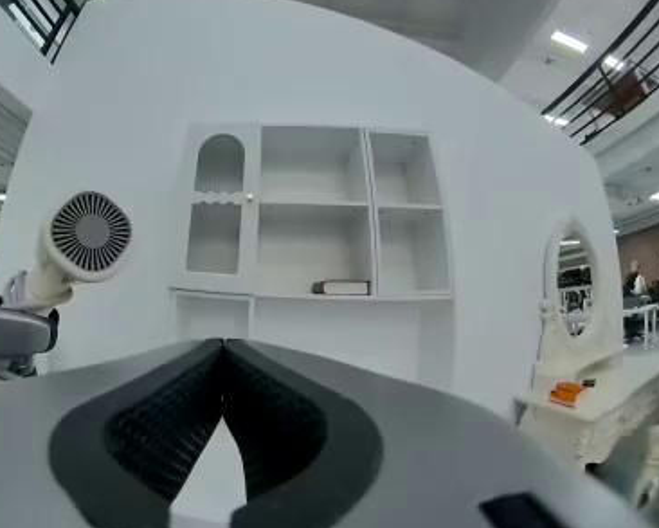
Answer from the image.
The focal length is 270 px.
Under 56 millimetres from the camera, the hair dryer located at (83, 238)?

no

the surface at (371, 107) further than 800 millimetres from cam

yes

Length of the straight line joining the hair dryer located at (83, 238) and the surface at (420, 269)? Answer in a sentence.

The Euclidean distance from the hair dryer located at (83, 238) to the surface at (420, 269) measures 1189 millimetres.

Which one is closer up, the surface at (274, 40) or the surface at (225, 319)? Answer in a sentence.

Between the surface at (274, 40) and the surface at (225, 319), the one closer to the camera is the surface at (225, 319).

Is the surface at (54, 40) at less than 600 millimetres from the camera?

no

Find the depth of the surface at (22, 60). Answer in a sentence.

In this image, the depth of the surface at (22, 60) is roughly 694 millimetres.

